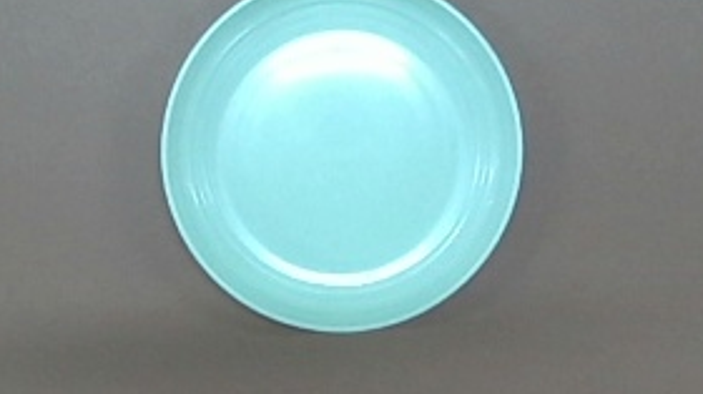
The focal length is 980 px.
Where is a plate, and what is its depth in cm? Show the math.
Position in the image: (340, 141)
Opposite edges: (161, 150), (520, 150)
Apparent size = 520 - 161 = 359 px
Actual size ≈ 19.7 cm
Distance from the camera = focal length * actual size / apparent size = 980 * 19.7 / 359 = 53.8 cm
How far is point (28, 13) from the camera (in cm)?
54.0
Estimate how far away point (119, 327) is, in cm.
56.6
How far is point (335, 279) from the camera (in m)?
0.558
